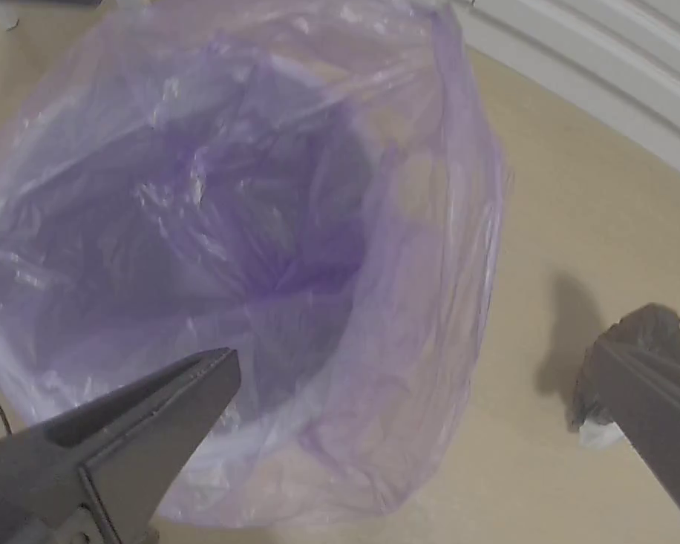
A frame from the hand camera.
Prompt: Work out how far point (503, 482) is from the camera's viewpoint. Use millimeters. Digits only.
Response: 366

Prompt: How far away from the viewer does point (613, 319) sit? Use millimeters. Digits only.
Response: 407

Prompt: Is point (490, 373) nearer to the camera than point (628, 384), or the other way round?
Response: point (628, 384)

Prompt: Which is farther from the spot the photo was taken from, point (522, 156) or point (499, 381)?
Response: point (522, 156)

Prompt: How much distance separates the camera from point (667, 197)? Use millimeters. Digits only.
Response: 449

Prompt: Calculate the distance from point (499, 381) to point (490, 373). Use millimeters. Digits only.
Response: 13

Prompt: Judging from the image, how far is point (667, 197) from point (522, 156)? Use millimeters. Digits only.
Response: 254

